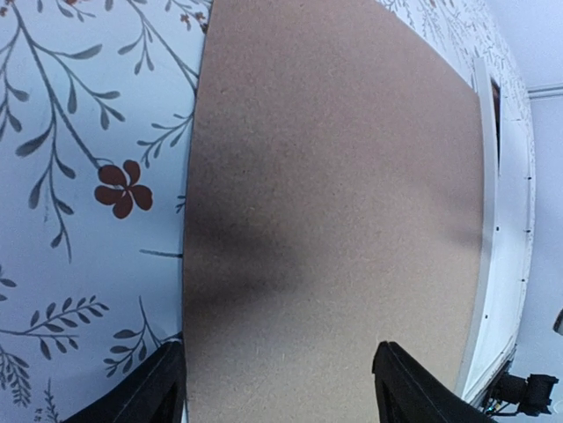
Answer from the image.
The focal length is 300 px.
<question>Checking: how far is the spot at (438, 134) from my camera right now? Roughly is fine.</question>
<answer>0.20 meters</answer>
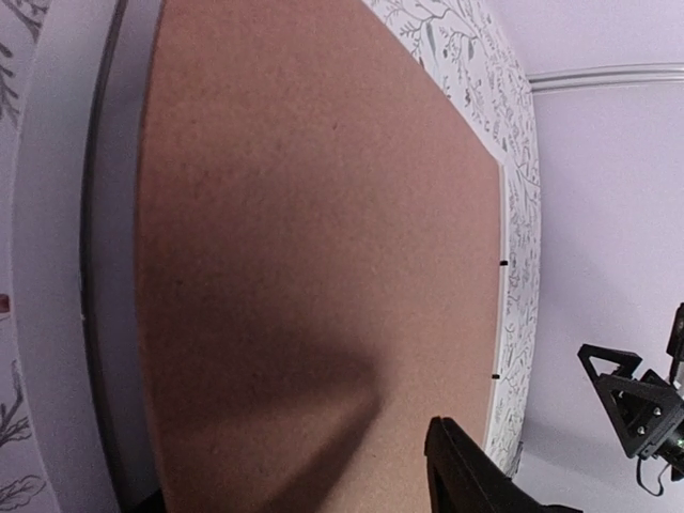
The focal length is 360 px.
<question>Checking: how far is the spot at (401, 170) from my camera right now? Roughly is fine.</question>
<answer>0.16 meters</answer>
